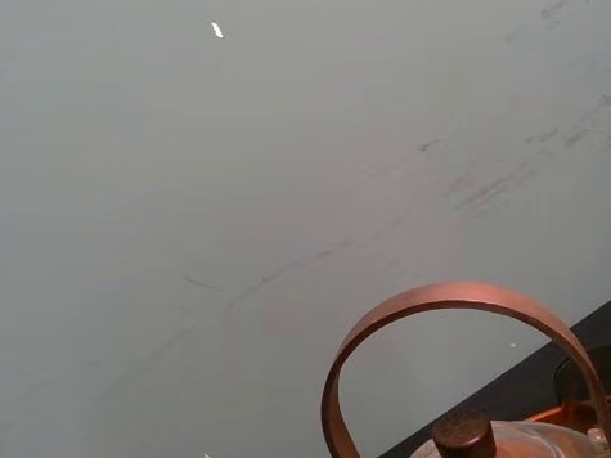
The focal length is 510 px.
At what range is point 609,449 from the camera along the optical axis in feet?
0.632

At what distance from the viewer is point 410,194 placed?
0.446 m

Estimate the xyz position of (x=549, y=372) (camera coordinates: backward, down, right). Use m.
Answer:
(-0.458, 0.136, 0.231)

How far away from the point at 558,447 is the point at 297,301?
0.263 metres

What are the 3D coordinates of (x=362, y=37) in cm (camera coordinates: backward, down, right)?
(-41.1, -15.2, 4.6)

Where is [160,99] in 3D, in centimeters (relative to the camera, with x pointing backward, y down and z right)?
(-38.9, -9.4, -10.6)

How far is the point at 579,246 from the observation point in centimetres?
49.7

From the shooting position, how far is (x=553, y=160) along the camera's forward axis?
18.65 inches

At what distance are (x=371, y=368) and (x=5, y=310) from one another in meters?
0.298

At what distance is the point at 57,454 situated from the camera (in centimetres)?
41.9

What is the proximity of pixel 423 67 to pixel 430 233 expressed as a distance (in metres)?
0.143

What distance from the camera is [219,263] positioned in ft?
1.373

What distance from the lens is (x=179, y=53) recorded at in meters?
0.386

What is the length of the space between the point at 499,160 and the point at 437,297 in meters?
0.304

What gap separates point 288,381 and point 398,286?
5.10 inches

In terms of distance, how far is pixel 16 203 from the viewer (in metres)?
0.382

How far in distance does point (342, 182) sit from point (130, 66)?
18.0 cm

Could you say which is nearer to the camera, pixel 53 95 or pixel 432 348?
pixel 53 95

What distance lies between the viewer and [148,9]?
1.236 feet
